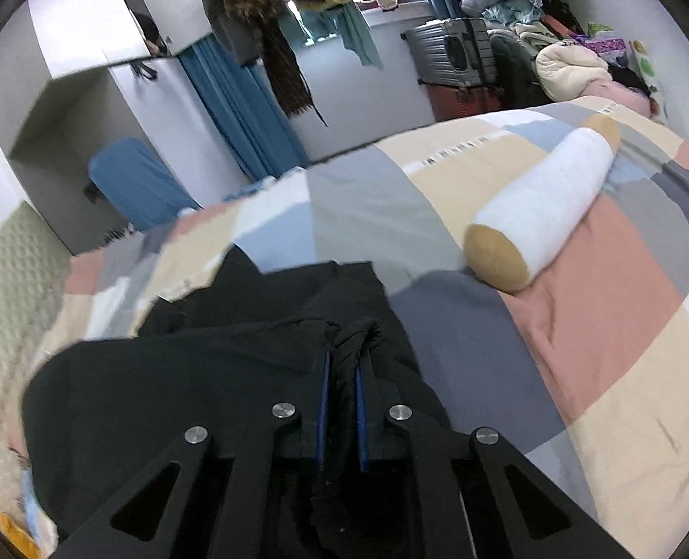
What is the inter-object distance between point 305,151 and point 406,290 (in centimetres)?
187.8

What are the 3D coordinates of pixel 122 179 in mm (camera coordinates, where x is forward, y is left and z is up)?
(697, 748, 342)

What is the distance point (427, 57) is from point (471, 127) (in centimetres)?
129.9

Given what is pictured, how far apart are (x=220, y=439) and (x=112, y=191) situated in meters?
0.995

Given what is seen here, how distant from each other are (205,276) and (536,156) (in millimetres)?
591

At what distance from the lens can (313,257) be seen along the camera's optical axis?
0.366 metres

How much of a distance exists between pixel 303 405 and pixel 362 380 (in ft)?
0.079

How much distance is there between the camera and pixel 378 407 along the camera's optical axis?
81 mm

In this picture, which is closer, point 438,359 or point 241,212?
point 438,359

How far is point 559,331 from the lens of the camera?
0.181 metres

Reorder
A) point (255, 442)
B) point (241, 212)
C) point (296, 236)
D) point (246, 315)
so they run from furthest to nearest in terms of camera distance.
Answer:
point (241, 212), point (296, 236), point (246, 315), point (255, 442)

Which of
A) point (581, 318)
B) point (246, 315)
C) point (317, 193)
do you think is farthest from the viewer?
point (317, 193)

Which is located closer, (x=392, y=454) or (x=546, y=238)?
(x=392, y=454)

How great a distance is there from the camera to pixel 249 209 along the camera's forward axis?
1.849 feet

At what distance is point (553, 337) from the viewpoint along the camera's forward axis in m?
0.180

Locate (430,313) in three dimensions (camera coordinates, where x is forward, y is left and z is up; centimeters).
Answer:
(24.2, -7.6, -3.0)

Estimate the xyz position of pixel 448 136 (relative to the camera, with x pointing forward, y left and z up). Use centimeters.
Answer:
(48.2, -20.6, 28.2)

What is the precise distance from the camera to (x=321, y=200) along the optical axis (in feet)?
1.519

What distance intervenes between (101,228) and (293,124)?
1389mm

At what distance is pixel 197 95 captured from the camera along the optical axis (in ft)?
4.391

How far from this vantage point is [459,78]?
3.659ft

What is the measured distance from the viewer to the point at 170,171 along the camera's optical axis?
1.015 metres

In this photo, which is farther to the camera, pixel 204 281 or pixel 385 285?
pixel 204 281
